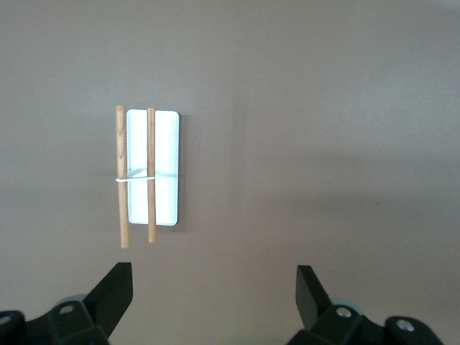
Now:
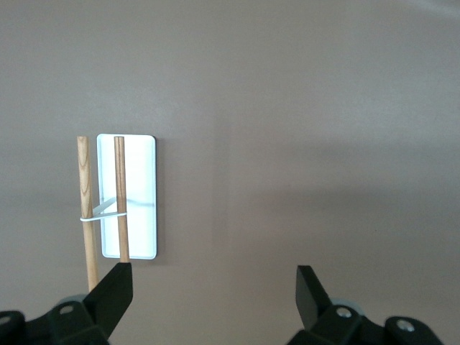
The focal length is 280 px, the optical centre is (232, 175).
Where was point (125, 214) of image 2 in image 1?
[154, 178]
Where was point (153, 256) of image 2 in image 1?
[174, 223]
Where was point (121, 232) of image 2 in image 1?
[150, 194]
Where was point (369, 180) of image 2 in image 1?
[373, 157]
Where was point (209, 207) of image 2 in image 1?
[226, 178]
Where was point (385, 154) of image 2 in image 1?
[389, 133]
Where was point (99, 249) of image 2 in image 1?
[125, 216]
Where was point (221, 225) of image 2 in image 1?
[236, 195]
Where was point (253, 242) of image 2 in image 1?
[265, 212]
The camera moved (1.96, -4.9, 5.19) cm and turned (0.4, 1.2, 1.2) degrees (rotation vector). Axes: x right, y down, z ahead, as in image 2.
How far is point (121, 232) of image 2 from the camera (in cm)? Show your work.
Same point in image 1: (150, 194)
Lens distortion: small
Without the rotation = (150, 194) rotated by (-0.4, -1.2, -1.2) degrees = (144, 198)
Parallax in y = 198 - 232 = -34 px
Pixels from centre = 198 - 175 = 23 px
Depth = (focal length * move down - pixels from centre * move ahead) / parallax = (280 * (-4.9) - 23 * 5.19) / (-34) = (-1372 - 119.37) / (-34) = -1491.37 / (-34) = 43.9 cm
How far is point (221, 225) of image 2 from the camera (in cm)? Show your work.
Same point in image 1: (236, 195)
Lens distortion: small
Without the rotation = (236, 195) rotated by (-0.4, -1.2, -1.2) degrees = (231, 197)
Parallax in y = 197 - 225 = -28 px
Pixels from centre = 197 - 175 = 22 px
Depth = (focal length * move down - pixels from centre * move ahead) / parallax = (280 * (-4.9) - 22 * 5.19) / (-28) = (-1372 - 114.18) / (-28) = -1486.18 / (-28) = 53.1 cm
